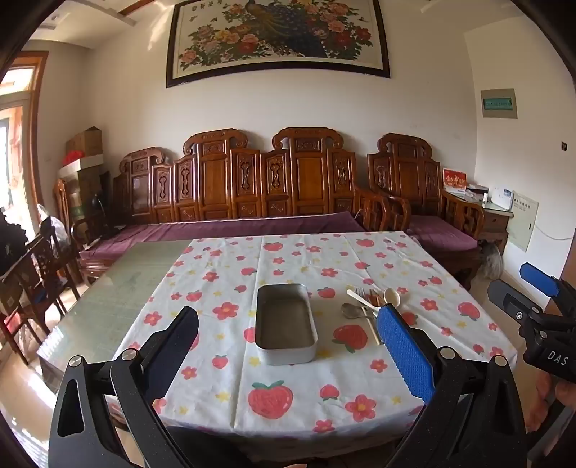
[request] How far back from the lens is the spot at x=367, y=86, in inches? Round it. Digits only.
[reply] 52
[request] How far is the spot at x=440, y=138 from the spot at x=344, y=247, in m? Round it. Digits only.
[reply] 1.60
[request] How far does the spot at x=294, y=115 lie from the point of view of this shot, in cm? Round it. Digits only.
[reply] 144
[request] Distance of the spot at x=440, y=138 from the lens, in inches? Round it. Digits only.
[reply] 57
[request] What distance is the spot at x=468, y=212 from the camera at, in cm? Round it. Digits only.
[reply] 119
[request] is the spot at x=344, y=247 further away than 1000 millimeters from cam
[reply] No.
